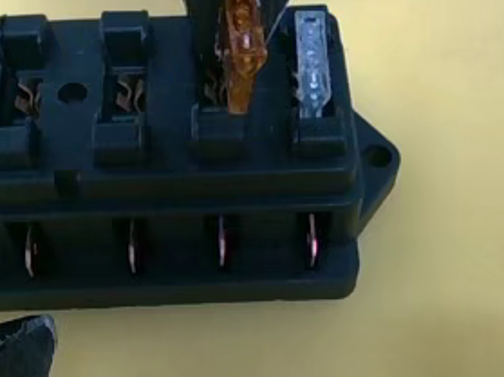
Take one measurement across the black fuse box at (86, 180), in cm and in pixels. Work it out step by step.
Physical span ~ 4.6 cm
Opposite edges: (84, 21), (89, 306)
Span in pixels = sqrt((89 - 84)**2 + (306 - 21)**2) = 285 px
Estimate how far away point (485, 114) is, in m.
0.140
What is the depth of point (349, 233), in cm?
11.4
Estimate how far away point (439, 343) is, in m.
0.116
